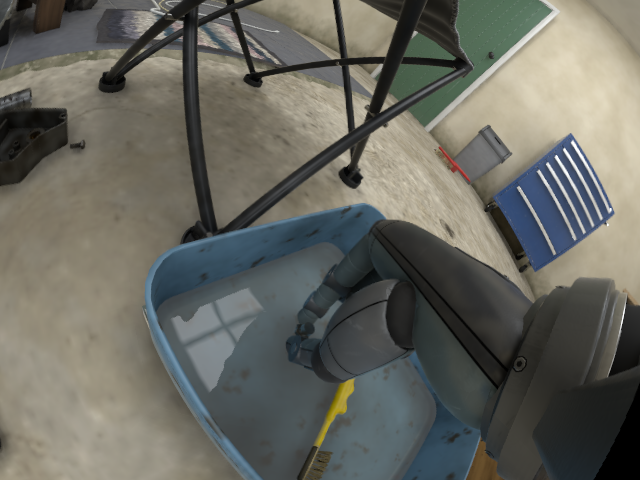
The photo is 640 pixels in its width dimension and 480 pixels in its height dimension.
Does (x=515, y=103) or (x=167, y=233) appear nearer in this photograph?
(x=167, y=233)

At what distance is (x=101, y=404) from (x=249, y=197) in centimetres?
24.5

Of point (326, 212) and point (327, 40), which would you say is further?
point (327, 40)

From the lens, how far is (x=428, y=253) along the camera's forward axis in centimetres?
8.8

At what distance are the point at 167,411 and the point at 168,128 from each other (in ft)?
0.977

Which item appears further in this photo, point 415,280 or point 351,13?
point 351,13

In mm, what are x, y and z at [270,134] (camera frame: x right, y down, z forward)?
(-79, -169, 362)

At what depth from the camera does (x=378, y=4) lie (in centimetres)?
17.5

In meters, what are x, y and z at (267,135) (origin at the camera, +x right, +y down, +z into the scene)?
(-0.083, -0.165, 0.356)

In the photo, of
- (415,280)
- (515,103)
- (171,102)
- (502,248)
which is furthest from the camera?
(515,103)

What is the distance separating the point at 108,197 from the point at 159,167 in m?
0.066

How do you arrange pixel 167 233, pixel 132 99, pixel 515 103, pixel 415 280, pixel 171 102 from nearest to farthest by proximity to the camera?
1. pixel 415 280
2. pixel 167 233
3. pixel 132 99
4. pixel 171 102
5. pixel 515 103

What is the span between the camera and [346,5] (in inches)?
55.92

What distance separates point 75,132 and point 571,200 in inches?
88.37

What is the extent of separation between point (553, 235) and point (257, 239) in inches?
79.93

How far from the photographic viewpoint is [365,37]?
1.875 meters

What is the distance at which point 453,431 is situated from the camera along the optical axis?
174 mm

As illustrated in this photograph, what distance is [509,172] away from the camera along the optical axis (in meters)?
1.663

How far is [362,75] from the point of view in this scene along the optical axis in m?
1.705

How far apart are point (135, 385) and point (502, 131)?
8.318ft

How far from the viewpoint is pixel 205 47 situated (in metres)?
0.390

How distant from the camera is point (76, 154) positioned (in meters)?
0.149

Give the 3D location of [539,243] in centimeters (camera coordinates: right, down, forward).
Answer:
(161.5, 2.6, 128.9)
